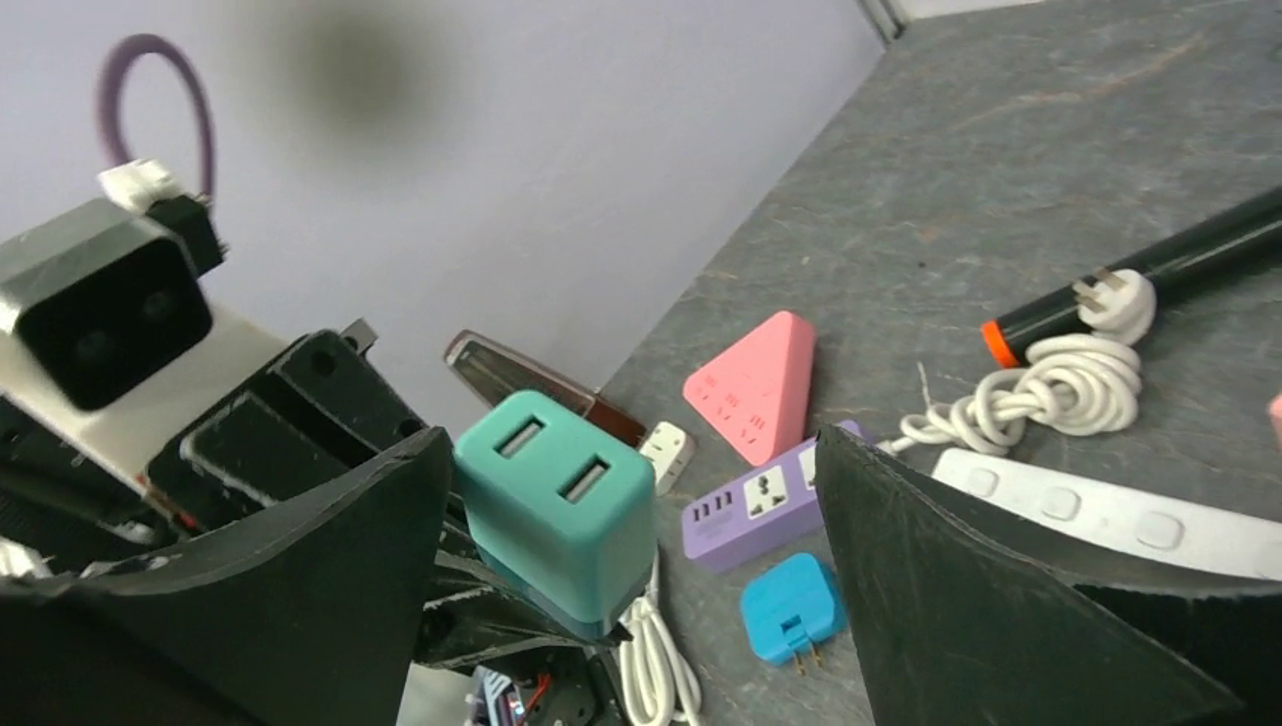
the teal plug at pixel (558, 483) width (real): 2 in.
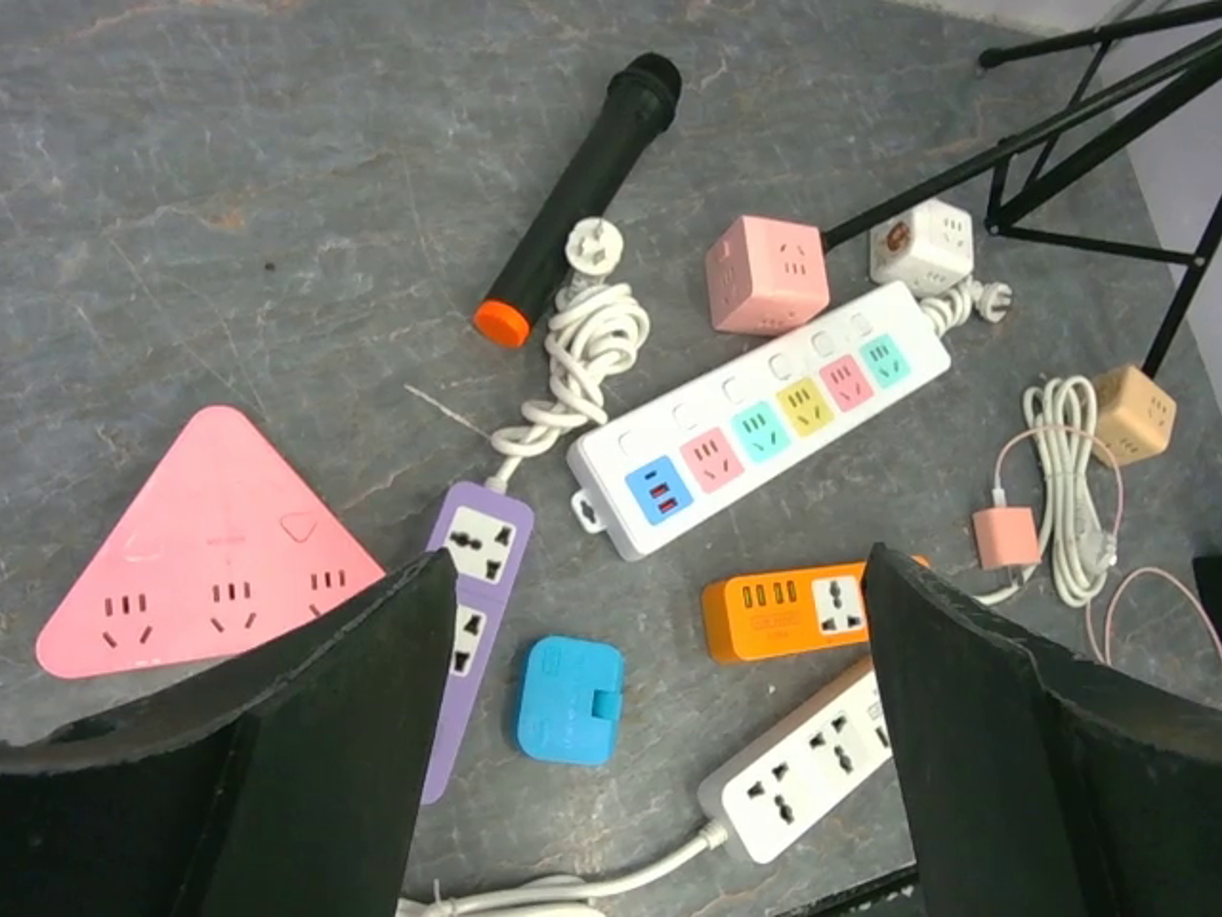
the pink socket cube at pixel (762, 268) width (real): 3 in.
